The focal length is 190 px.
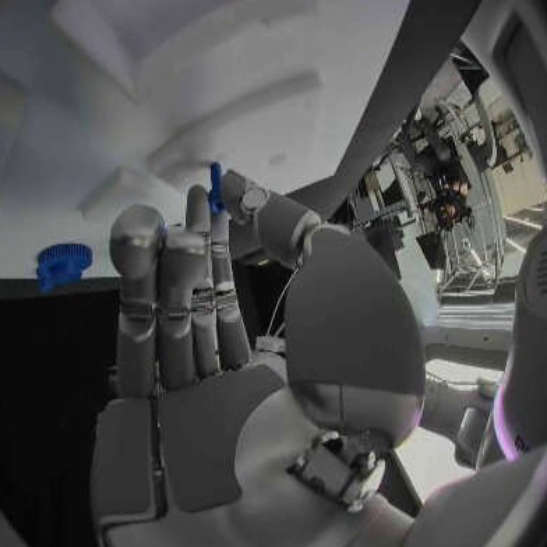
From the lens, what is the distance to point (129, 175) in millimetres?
93

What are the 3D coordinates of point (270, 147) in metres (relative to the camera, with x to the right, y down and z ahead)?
(-0.001, -0.079, 0.133)

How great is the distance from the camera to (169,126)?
0.08 metres

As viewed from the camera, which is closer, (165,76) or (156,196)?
(165,76)

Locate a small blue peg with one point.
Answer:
[216, 186]

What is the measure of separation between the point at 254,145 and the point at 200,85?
60mm

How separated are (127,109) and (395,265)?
1501 millimetres

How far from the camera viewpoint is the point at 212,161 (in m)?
0.12

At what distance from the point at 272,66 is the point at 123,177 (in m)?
0.11

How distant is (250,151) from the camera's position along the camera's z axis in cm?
12.7

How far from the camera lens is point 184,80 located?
0.197 ft

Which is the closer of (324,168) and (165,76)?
(165,76)

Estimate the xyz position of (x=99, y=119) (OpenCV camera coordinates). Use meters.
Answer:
(-0.080, -0.057, 0.050)

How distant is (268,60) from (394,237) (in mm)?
1535

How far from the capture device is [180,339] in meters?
0.08

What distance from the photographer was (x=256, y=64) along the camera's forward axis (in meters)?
0.07

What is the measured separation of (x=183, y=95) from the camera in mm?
67

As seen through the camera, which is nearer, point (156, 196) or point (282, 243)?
point (282, 243)
